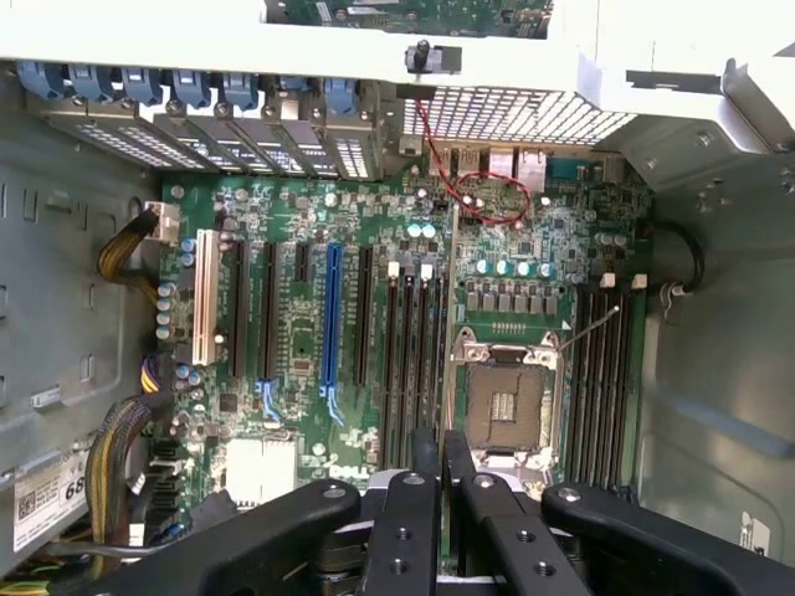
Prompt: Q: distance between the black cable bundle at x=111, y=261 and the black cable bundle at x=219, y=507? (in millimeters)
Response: 143mm

